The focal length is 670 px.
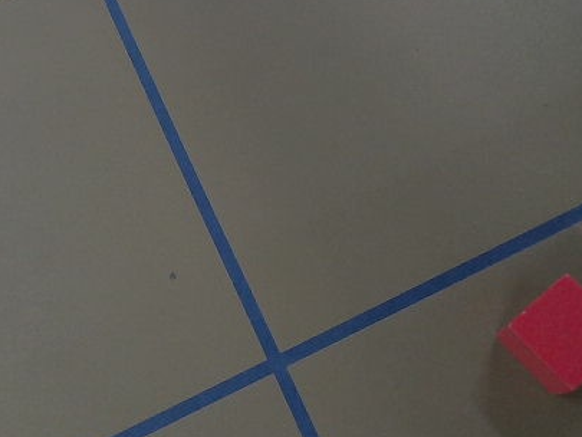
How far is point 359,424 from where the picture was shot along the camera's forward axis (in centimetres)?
45.7

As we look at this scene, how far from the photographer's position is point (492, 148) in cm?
49.8

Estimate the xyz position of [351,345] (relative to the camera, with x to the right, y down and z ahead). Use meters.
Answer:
(0.042, 0.089, 0.471)

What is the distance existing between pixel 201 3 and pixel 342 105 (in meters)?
0.15

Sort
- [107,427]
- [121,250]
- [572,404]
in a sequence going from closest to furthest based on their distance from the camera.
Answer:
[572,404] < [107,427] < [121,250]

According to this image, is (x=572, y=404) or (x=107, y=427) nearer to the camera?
(x=572, y=404)

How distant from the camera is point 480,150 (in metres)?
0.50

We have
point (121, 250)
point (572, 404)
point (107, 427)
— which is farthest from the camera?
point (121, 250)

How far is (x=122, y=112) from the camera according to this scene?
541mm

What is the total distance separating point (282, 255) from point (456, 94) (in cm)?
18.0

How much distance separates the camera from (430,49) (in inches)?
20.65

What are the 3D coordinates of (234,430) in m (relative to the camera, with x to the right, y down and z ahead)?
(-0.039, 0.147, 0.465)

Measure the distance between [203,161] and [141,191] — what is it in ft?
0.18

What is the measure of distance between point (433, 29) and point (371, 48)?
5.0 cm

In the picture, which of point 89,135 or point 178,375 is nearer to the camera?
point 178,375

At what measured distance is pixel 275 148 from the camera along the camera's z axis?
0.52m

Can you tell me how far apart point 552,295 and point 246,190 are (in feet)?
0.74

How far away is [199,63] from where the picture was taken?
1.788 feet

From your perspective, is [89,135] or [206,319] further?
[89,135]

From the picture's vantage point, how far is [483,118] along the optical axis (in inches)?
19.87

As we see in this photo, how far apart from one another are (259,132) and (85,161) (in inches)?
5.68

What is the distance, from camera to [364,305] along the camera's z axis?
18.80 inches

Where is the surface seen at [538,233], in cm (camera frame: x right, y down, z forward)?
(17.2, 1.0, 47.8)
